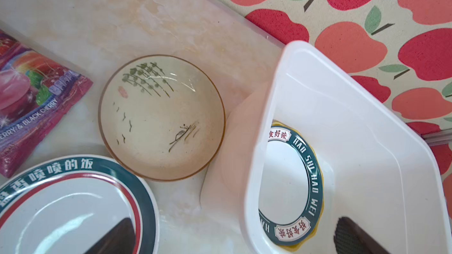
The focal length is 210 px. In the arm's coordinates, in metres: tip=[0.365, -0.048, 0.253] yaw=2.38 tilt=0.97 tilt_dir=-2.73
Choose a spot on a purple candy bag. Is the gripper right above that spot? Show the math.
Purple candy bag: pixel (1, 90)
Where the gripper would land: (151, 209)
Offset right in the image ≈ -0.171 m
Offset up in the image ≈ 0.112 m
Image right, in the arm's axes = (cos(yaw), sin(yaw)) = (cos(2.38), sin(2.38)) = (-0.724, 0.690)
Image up, in the arm's axes = (-sin(yaw), cos(yaw)) = (-0.690, -0.724)
Move = offset right × image right + offset up × image up = -0.171 × (-0.724, 0.690) + 0.112 × (-0.690, -0.724) = (0.047, -0.199) m
Goal = tip + move = (0.365, -0.048) + (0.047, -0.199) = (0.412, -0.247) m
Distance to move = √(0.047² + (-0.199)²) = 0.204 m
Lined up (within 0.02 m)? 0.204 ≥ 0.02, so no
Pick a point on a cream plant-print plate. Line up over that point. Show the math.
Cream plant-print plate: pixel (162, 116)
Where the gripper would land: (151, 209)
Offset right in the image ≈ -0.001 m
Offset up in the image ≈ 0.122 m
Image right, in the arm's axes = (cos(yaw), sin(yaw)) = (cos(2.38), sin(2.38)) = (-0.724, 0.690)
Image up, in the arm's axes = (-sin(yaw), cos(yaw)) = (-0.690, -0.724)
Move = offset right × image right + offset up × image up = -0.001 × (-0.724, 0.690) + 0.122 × (-0.690, -0.724) = (-0.083, -0.089) m
Goal = tip + move = (0.365, -0.048) + (-0.083, -0.089) = (0.282, -0.137) m
Distance to move = √((-0.083)² + (-0.089)²) = 0.122 m
Lined up to begin with (within 0.02 m)? 0.122 ≥ 0.02, so no
